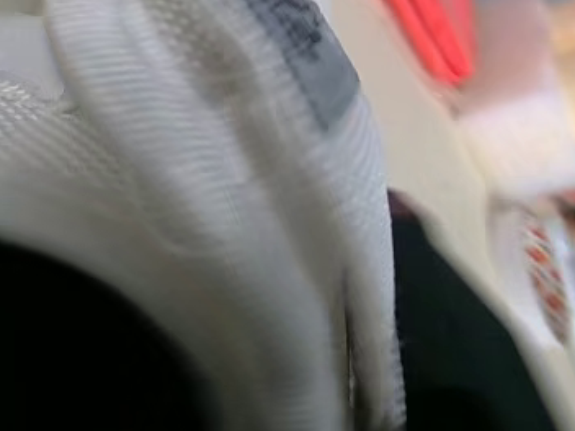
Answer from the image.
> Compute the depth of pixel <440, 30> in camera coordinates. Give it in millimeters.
335
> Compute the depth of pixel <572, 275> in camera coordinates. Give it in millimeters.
435
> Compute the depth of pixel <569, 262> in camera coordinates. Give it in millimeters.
435
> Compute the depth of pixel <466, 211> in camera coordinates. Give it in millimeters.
359
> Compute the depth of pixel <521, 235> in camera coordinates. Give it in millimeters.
385
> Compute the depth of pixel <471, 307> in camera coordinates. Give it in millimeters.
69
